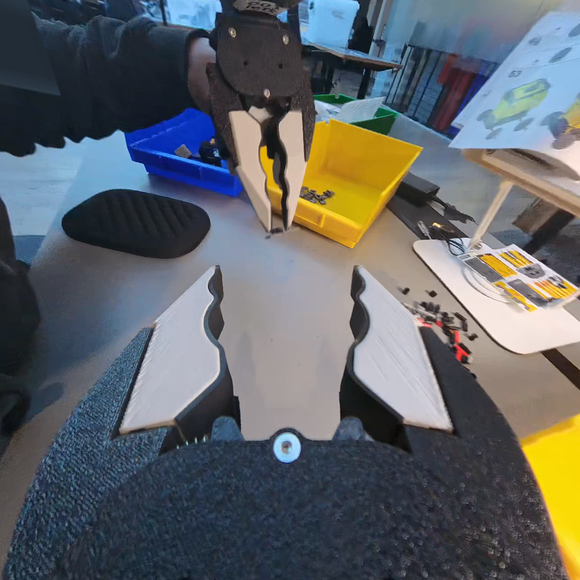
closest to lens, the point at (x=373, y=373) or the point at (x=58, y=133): The point at (x=373, y=373)
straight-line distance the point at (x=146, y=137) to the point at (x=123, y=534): 23 inches
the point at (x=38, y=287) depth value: 11 inches
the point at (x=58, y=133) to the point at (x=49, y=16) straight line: 197 inches
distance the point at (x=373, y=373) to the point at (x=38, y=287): 14 inches
